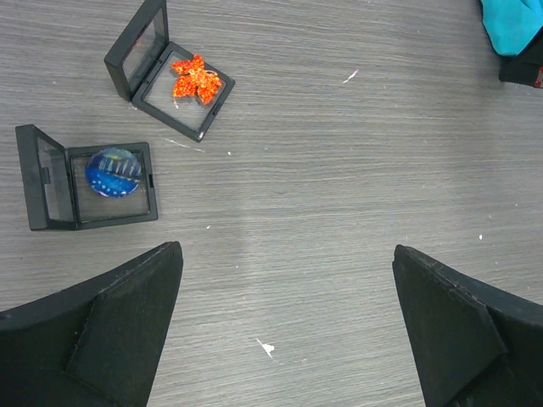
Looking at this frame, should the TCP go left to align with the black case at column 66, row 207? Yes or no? yes
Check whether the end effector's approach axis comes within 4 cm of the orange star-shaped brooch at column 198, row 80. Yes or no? no
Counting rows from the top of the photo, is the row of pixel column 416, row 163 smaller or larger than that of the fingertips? smaller
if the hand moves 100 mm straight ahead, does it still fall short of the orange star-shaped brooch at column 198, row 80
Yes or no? yes
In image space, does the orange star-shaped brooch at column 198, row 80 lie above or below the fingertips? above
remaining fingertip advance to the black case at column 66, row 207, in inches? 4.0 in
